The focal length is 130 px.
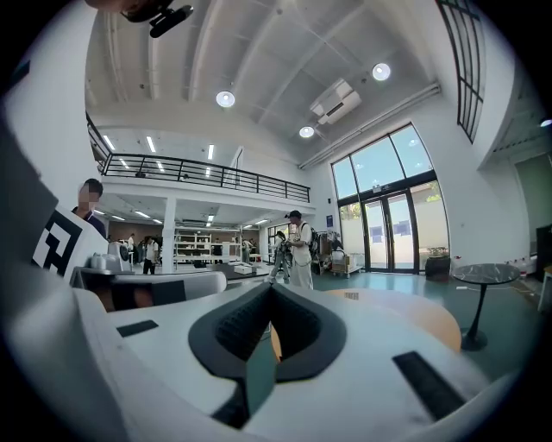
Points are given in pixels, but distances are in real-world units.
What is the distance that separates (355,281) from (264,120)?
19.517ft

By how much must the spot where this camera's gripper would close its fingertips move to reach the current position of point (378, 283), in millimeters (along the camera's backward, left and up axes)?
(-2232, -2466, -1403)

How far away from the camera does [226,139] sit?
4016 mm

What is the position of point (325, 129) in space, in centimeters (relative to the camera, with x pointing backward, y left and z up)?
(-413.2, -203.2, 343.9)

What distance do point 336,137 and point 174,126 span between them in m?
5.541

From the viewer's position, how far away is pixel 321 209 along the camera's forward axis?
484.5 cm

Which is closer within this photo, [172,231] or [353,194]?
[172,231]

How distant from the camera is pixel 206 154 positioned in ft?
17.936

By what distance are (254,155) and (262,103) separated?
1.881 meters

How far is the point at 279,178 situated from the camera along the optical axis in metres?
4.837

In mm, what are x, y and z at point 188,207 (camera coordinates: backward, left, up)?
(-3914, 2796, 439)

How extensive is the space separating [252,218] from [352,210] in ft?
13.657

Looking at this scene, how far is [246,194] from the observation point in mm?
3751

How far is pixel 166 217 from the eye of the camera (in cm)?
266.8

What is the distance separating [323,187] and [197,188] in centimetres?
432.0

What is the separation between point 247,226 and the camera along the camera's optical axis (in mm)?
7059

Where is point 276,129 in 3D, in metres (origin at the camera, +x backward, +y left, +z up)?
(-4.555, -0.180, 3.612)

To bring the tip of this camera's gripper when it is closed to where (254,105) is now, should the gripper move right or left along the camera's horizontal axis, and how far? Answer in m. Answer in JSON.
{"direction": "left", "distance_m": 0.599}

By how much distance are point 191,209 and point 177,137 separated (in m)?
3.228

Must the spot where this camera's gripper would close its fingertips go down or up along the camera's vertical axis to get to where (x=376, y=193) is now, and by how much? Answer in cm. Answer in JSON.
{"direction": "up", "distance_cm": 85.8}

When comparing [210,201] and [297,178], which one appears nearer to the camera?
[210,201]

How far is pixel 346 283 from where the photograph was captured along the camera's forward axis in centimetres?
277.9

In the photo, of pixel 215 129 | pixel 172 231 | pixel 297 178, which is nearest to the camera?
pixel 172 231

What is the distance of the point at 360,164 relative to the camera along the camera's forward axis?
3676 mm

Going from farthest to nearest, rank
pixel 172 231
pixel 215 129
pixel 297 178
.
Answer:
pixel 297 178 → pixel 215 129 → pixel 172 231

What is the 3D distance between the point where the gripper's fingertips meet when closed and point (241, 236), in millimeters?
3595

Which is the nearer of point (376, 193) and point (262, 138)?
point (376, 193)
